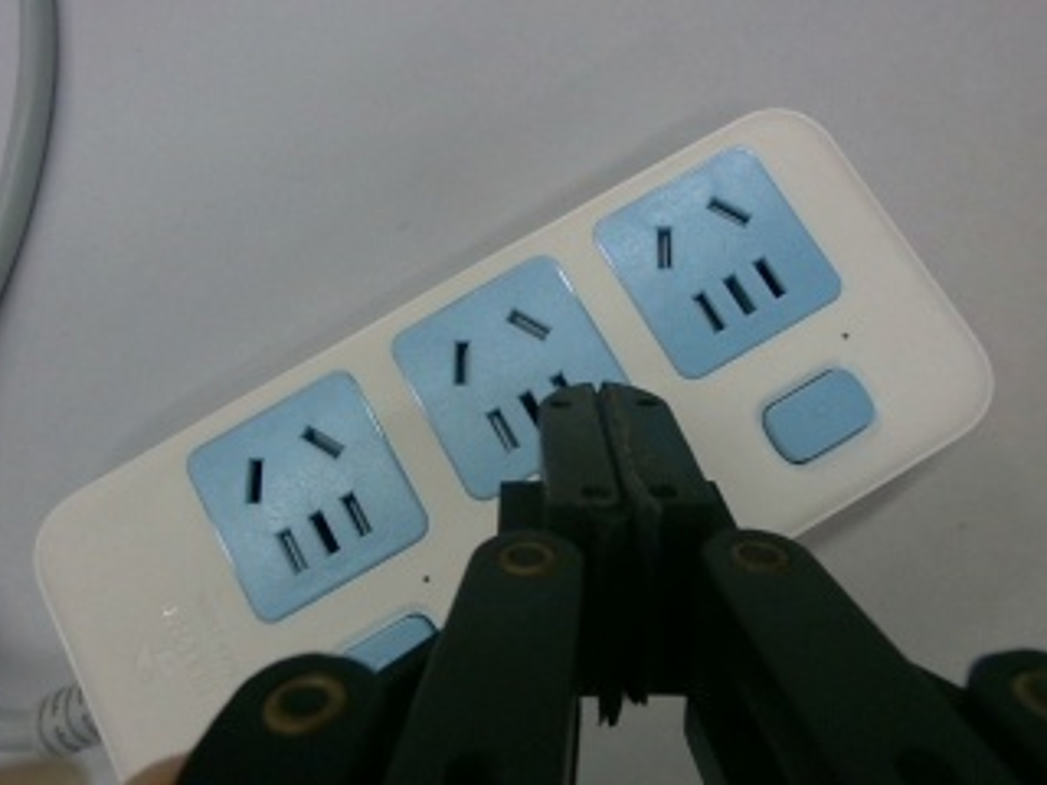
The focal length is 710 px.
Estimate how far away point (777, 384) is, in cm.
12.5
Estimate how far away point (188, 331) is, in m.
0.163
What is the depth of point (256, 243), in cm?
16.6
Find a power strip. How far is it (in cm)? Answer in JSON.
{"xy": [731, 286], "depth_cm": 12.9}
